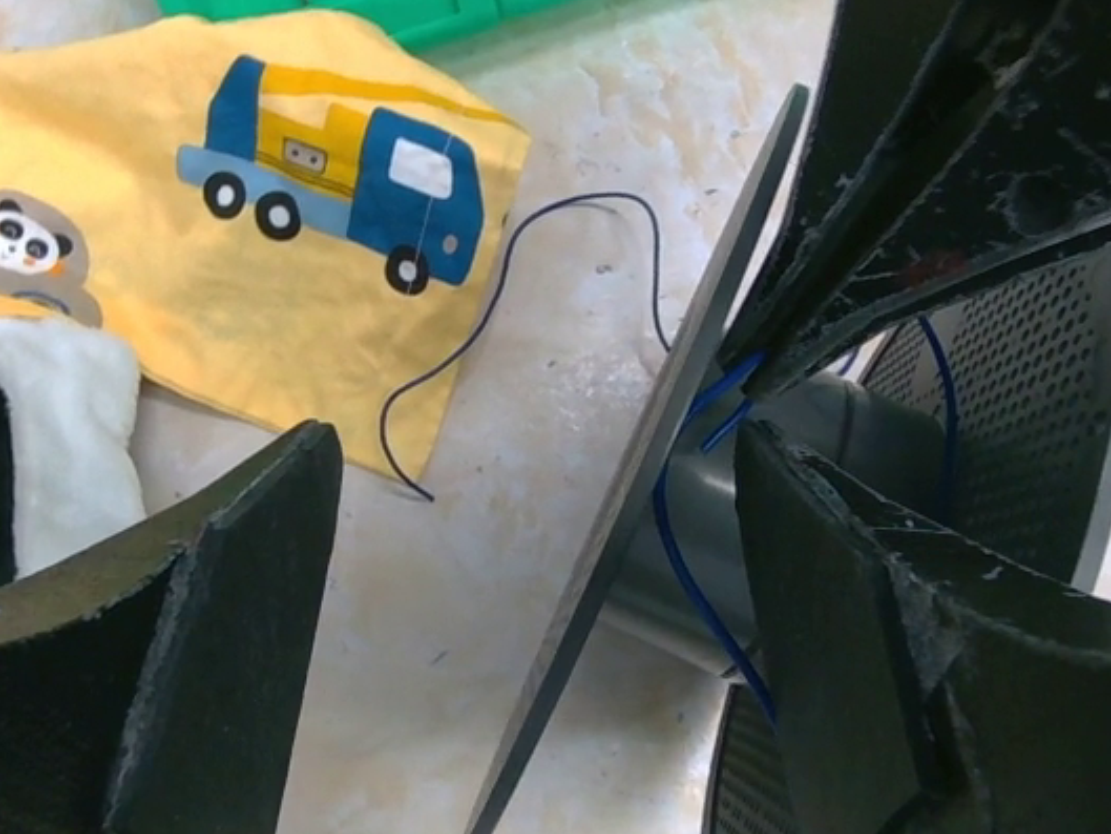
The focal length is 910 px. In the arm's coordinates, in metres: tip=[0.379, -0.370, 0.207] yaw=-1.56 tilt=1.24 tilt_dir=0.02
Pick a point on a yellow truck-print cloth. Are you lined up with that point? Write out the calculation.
Yellow truck-print cloth: pixel (223, 190)
Spot straight below the gripper: (562, 575)
Offset right in the picture ≈ -0.123 m
Offset up in the picture ≈ 0.134 m
Picture right, in the arm's axes = (cos(yaw), sin(yaw)) = (cos(-1.56), sin(-1.56)) = (0.011, -1.000)
Picture up, in the arm's axes = (-sin(yaw), cos(yaw)) = (1.000, 0.011)
Move = offset right × picture right + offset up × picture up = -0.123 × (0.011, -1.000) + 0.134 × (1.000, 0.011) = (0.133, 0.124) m
New position = tip + move = (0.379, -0.370) + (0.133, 0.124) = (0.512, -0.246) m
Length of the move = √(0.133² + 0.124²) = 0.182 m
Lined up (within 0.02 m)? 0.182 ≥ 0.02, so no
